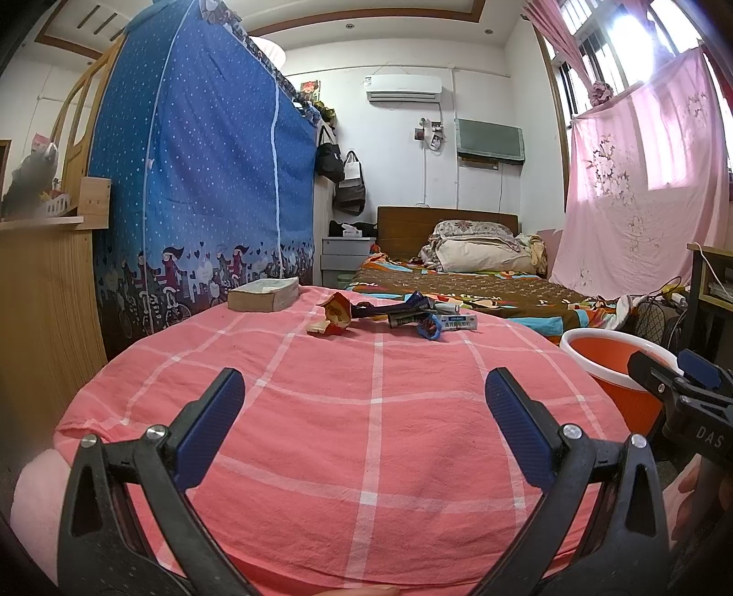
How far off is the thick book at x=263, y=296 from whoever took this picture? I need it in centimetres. 42.9 centimetres
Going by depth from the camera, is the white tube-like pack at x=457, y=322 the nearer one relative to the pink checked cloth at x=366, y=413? No
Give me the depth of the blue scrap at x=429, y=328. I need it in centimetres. 33.5 centimetres
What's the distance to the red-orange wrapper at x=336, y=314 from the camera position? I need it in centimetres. 35.3 centimetres
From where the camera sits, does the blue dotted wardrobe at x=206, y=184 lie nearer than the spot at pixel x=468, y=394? No
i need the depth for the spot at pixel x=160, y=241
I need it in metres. 0.649 metres
